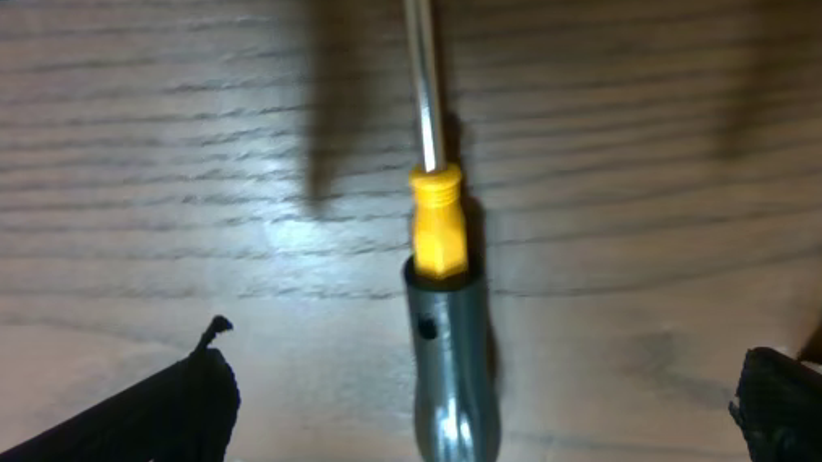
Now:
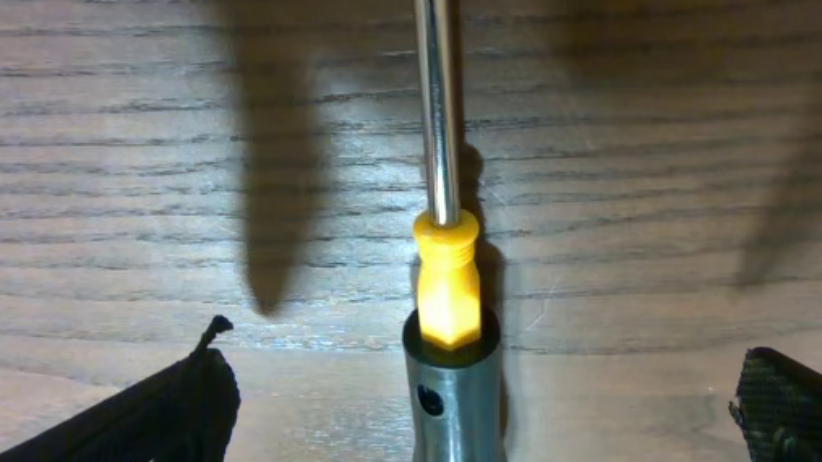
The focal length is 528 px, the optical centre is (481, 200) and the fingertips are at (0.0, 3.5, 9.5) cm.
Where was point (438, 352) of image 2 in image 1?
[432, 280]
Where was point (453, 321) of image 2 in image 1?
[442, 251]
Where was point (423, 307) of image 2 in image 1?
[418, 242]
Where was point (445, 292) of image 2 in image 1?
[434, 226]
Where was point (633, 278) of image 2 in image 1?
[592, 223]
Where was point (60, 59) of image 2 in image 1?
[131, 51]
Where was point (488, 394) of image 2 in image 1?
[476, 322]
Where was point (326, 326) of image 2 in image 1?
[338, 277]
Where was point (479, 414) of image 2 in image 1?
[467, 338]
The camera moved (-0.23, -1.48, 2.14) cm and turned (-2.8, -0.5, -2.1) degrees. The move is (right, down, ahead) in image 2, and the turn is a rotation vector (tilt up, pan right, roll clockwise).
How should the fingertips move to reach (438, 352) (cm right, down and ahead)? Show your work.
In image 1: (432, 280)
Lens distortion: small
With the camera's turn undone = (432, 280) rotated by (2.8, 0.5, 2.1) degrees = (435, 252)
Parallax in y = 252 - 352 = -100 px
Pixels from centre = 252 - 200 = 52 px
Depth = (focal length * move down - pixels from centre * move ahead) / parallax = (528 * (-1.48) - 52 * 2.14) / (-100) = (-781.44 - 111.28) / (-100) = -892.72 / (-100) = 8.9 cm
Right of the camera = (x - centre x) * depth / focal length = (438 - 481) * 8.9 / 528 = -0.7 cm
Down from the camera = (y - centre y) * depth / focal length = (352 - 200) * 8.9 / 528 = 2.6 cm
Offset = (right, down, depth) - fingertips = (-0.7, 2.6, 8.9) - (0.0, 3.5, 9.5) = (-0.7, -0.9, -0.6) cm
Between the fingers? maybe
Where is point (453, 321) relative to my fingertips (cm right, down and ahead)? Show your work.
In image 1: (442, 251)
Lens distortion: small
With the camera's turn undone = (442, 251) rotated by (2.8, 0.5, 2.1) degrees = (445, 224)
Parallax in y = 224 - 321 = -97 px
Pixels from centre = 224 - 200 = 24 px
Depth = (focal length * move down - pixels from centre * move ahead) / parallax = (528 * (-1.48) - 24 * 2.14) / (-97) = (-781.44 - 51.36) / (-97) = -832.8 / (-97) = 8.6 cm
Right of the camera = (x - centre x) * depth / focal length = (453 - 481) * 8.6 / 528 = -0.5 cm
Down from the camera = (y - centre y) * depth / focal length = (321 - 200) * 8.6 / 528 = 2.0 cm
Offset = (right, down, depth) - fingertips = (-0.5, 2.0, 8.6) - (0.0, 3.5, 9.5) = (-0.5, -1.5, -0.9) cm
Between the fingers? maybe
